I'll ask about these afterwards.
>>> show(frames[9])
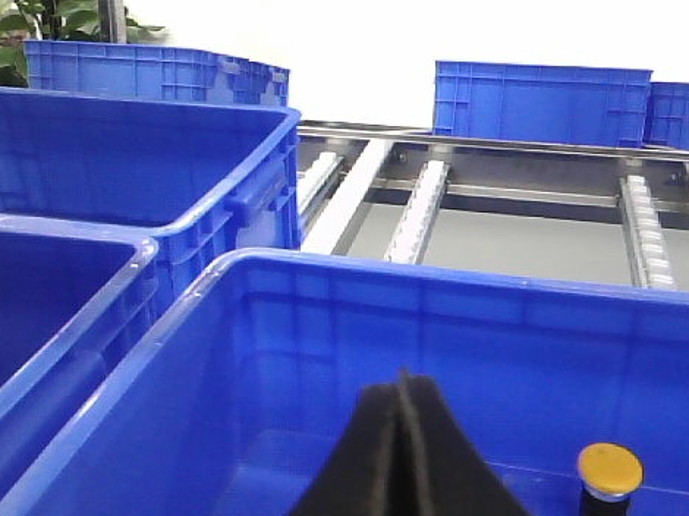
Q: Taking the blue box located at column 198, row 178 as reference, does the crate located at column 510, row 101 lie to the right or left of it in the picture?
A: right
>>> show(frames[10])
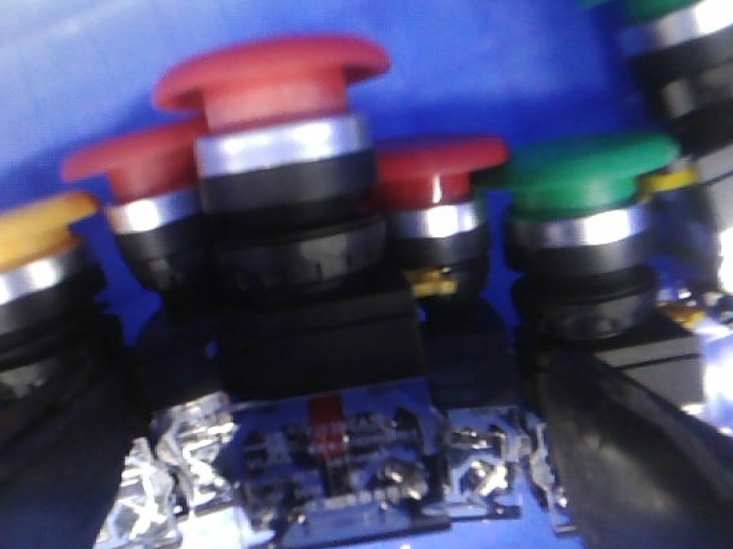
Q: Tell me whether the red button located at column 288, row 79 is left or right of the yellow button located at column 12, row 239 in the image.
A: right
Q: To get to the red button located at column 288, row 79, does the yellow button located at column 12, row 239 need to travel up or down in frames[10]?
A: up
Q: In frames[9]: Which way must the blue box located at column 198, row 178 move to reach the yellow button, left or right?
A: right
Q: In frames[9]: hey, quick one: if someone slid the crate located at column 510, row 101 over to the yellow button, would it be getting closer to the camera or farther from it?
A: closer
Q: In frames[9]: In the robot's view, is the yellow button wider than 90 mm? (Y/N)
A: N
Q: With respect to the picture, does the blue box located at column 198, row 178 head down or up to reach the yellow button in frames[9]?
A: down
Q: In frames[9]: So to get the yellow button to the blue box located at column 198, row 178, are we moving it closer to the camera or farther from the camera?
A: farther
